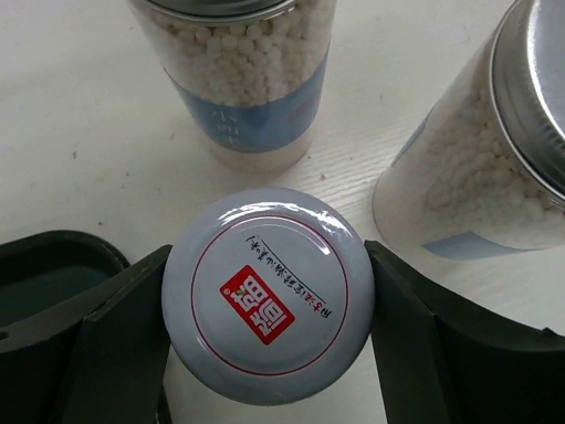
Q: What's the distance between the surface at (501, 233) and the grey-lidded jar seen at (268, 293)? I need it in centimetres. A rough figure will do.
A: 7 centimetres
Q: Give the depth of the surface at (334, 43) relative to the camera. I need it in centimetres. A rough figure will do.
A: 24 centimetres
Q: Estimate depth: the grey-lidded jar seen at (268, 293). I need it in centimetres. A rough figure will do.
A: 11 centimetres
